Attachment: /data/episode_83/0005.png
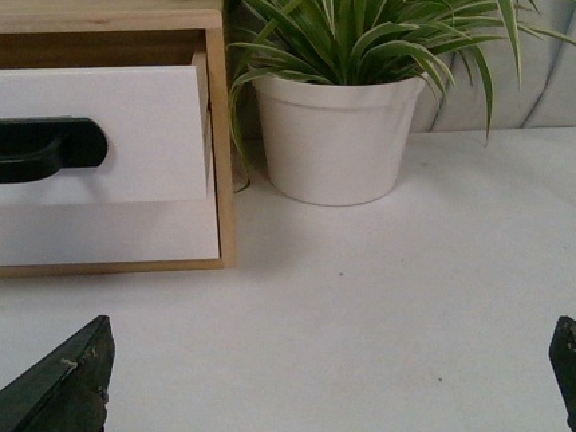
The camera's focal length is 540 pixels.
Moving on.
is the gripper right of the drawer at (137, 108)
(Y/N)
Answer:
Y.
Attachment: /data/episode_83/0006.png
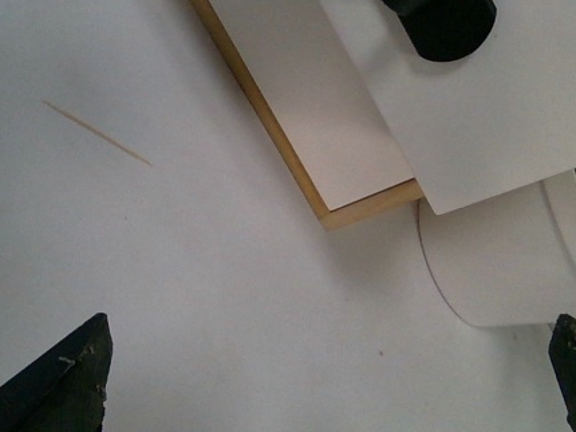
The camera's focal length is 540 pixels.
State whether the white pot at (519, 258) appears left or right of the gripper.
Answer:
right
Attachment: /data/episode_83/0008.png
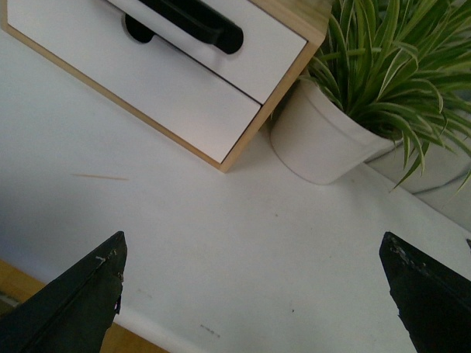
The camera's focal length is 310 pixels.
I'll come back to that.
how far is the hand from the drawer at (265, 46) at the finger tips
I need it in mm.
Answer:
250
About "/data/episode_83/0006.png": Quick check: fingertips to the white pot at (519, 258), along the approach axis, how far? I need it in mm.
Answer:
242
